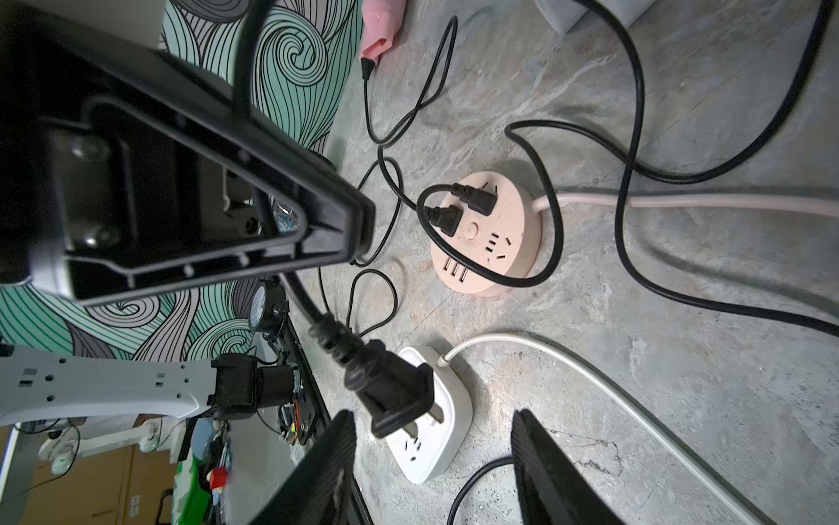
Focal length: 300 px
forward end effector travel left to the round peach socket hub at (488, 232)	181 mm.
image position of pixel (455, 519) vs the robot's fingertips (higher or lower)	Lower.
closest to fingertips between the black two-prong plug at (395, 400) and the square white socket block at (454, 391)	The black two-prong plug.
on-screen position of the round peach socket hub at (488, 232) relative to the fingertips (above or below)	Above.
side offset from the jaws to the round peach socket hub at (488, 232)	Right: 53 mm.
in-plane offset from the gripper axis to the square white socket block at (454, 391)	Right: 24 mm / down: 131 mm.
